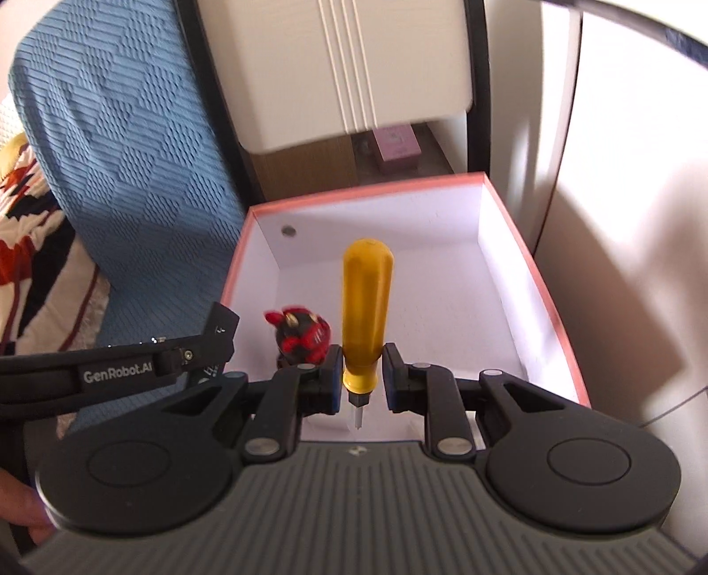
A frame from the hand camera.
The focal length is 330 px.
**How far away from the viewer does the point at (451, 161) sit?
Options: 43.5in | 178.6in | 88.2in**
43.5in

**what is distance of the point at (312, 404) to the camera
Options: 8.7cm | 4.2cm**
8.7cm

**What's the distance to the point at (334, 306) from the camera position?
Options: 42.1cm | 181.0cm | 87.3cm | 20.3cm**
42.1cm

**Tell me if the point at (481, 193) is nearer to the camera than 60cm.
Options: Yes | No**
Yes

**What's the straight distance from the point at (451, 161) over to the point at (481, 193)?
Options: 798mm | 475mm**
798mm

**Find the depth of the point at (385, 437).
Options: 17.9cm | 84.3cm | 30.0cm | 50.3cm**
30.0cm

